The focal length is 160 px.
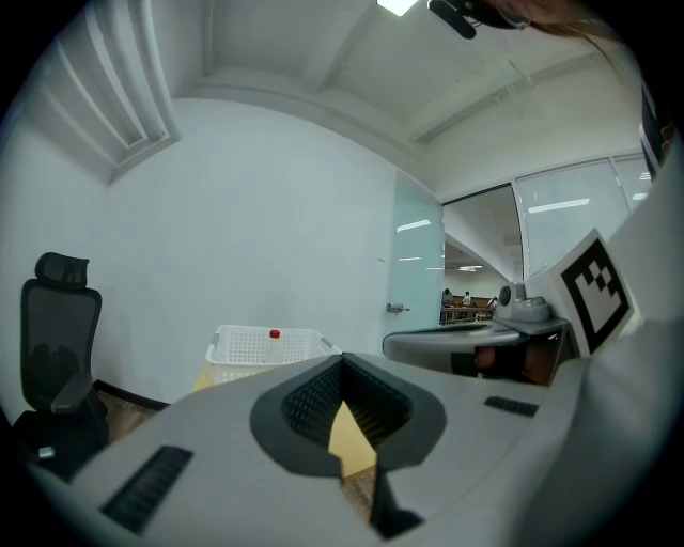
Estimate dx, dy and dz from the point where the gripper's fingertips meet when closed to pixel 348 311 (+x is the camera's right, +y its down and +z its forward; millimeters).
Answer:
(46, 248, 1171)

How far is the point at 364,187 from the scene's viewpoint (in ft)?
4.504

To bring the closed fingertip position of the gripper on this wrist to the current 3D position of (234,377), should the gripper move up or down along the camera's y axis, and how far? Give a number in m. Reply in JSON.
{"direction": "down", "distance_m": 0.173}

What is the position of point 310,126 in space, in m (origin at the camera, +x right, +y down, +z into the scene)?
(-0.282, -1.316, 1.120)

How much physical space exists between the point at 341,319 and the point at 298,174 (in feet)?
3.869

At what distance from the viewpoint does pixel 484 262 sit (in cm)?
346.2

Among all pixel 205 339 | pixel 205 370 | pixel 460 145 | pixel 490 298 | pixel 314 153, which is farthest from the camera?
pixel 490 298

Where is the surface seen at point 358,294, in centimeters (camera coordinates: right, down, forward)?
(13.5, 16.7, 132.4)

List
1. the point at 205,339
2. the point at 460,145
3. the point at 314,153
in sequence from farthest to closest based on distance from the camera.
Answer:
the point at 460,145, the point at 314,153, the point at 205,339

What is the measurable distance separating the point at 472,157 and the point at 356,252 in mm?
2089

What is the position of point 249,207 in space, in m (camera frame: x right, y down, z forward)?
(-0.613, -0.441, 0.937)

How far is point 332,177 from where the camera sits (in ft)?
4.016

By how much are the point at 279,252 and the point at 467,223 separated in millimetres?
3623

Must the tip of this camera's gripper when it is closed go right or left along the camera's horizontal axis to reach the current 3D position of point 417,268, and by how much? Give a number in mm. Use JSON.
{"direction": "right", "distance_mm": 788}

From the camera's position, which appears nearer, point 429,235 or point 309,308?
point 309,308

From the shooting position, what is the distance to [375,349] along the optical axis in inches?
55.70

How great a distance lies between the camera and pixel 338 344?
1232 millimetres

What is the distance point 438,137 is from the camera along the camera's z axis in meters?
1.896

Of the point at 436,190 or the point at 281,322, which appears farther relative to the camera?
the point at 436,190

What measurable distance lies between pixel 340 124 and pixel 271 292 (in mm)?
1982

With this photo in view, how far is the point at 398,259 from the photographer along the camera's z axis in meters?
1.506

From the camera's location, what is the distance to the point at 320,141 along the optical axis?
1.167 metres

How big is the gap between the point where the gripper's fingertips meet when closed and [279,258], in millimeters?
1033

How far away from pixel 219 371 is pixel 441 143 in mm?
3304

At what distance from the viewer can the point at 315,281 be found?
115.5cm

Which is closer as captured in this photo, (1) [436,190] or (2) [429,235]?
(2) [429,235]

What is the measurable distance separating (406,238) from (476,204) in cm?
234.0
